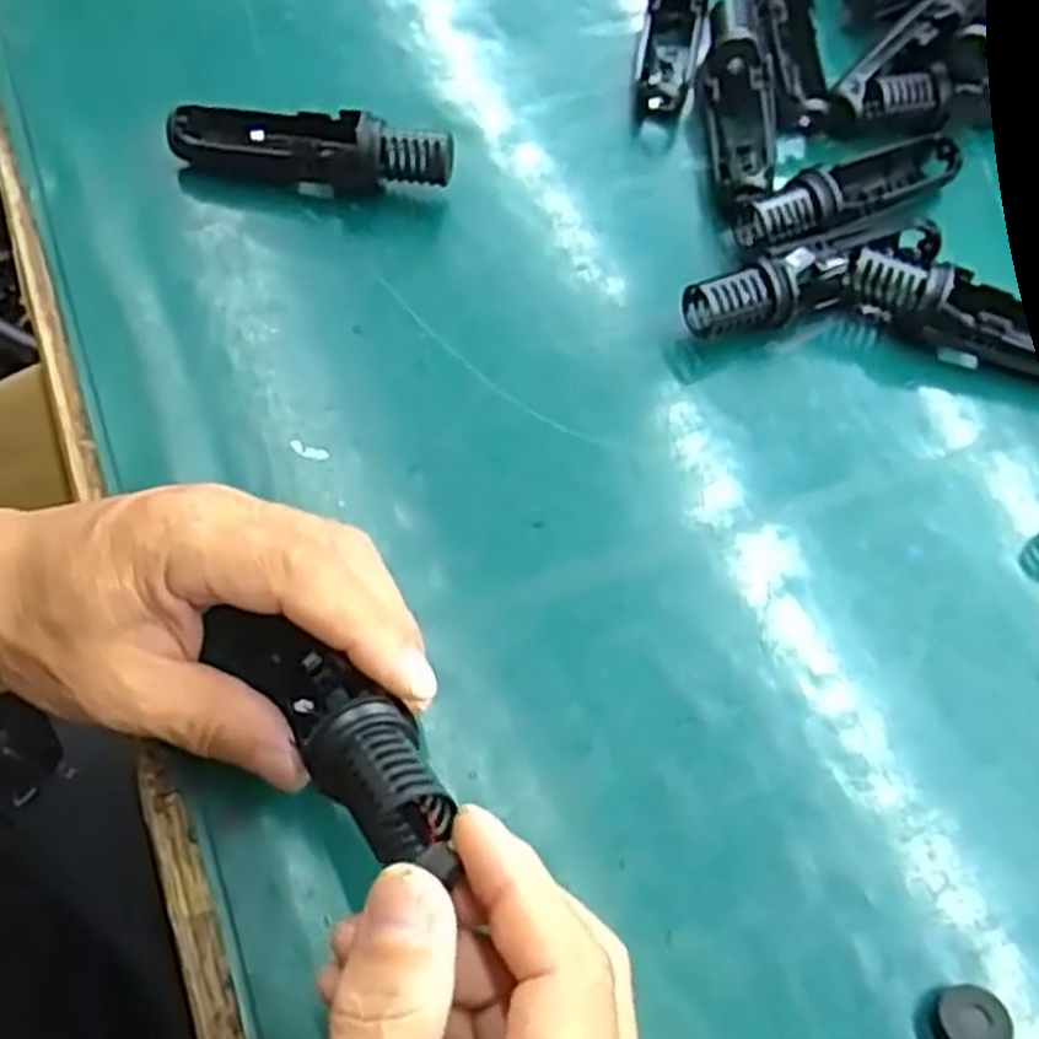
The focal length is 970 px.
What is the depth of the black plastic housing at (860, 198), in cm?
43.9
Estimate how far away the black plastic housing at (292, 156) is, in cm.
42.6
